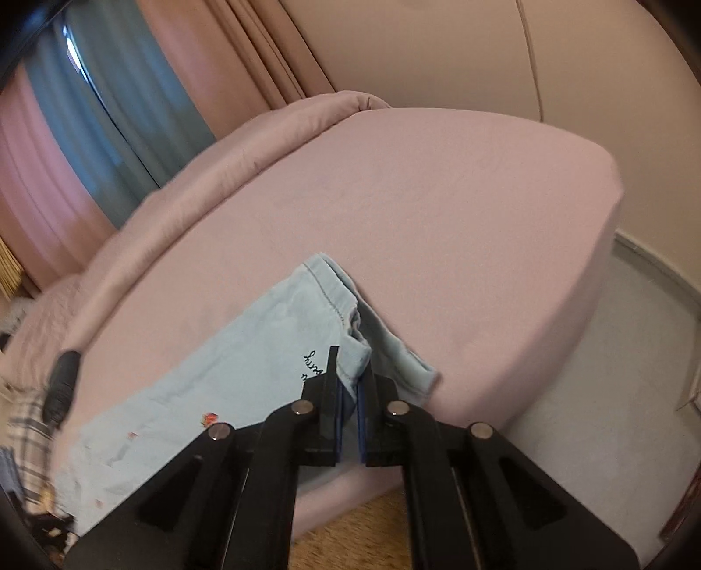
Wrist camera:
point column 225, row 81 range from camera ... 0.911 m.
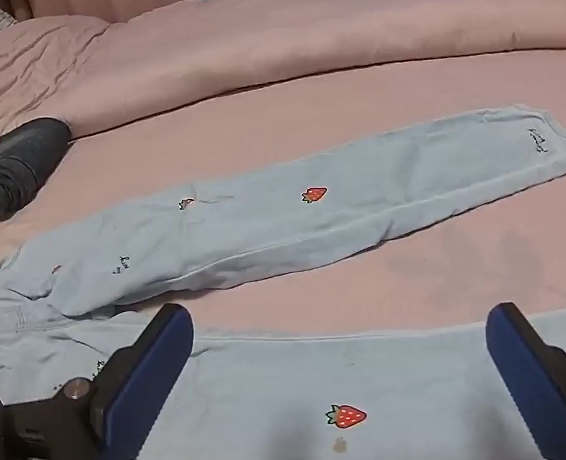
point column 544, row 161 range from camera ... 0.274 m.
